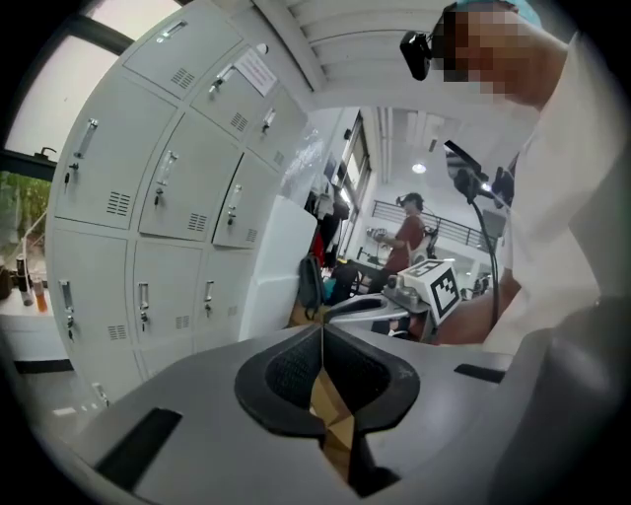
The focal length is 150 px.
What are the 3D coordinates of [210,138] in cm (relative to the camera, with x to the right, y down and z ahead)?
(-40.3, -42.3, 40.2)

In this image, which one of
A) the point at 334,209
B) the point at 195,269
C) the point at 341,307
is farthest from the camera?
the point at 334,209

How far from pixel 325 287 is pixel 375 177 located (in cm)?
583.3

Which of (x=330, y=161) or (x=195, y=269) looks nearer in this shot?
(x=195, y=269)

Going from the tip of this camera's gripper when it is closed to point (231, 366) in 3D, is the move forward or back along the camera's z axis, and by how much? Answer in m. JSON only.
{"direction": "back", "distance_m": 0.059}

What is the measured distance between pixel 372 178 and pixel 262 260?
6.092 metres

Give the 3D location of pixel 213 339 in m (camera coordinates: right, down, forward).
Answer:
(-0.597, 0.498, 0.670)

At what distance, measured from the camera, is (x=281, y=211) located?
2.766 ft

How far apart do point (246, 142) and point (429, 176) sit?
20.471 feet

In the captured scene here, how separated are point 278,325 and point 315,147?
150.8 cm

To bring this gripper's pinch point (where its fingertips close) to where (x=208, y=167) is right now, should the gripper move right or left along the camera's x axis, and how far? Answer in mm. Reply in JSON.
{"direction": "left", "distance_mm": 426}

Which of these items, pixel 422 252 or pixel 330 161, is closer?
pixel 422 252

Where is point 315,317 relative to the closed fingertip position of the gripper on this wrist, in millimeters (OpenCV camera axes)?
(-32, 465, 1021)

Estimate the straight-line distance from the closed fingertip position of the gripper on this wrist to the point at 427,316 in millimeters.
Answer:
139

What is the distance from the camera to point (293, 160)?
0.904m

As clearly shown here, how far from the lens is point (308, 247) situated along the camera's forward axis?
123.9 cm

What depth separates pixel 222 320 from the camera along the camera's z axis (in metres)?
0.709

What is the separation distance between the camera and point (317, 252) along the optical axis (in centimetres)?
144.7

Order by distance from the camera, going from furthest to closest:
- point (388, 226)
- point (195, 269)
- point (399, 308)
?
point (388, 226)
point (195, 269)
point (399, 308)

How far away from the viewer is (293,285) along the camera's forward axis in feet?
3.819

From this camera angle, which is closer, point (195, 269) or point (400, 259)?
point (195, 269)

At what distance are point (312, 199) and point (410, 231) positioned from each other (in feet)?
3.483

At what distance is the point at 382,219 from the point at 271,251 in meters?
5.655

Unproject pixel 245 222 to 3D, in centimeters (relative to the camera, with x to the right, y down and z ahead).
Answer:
(-36.4, -14.6, 68.3)

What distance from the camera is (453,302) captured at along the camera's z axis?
163 millimetres

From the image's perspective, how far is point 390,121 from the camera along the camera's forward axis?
3.136 meters

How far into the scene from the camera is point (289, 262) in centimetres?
107.1
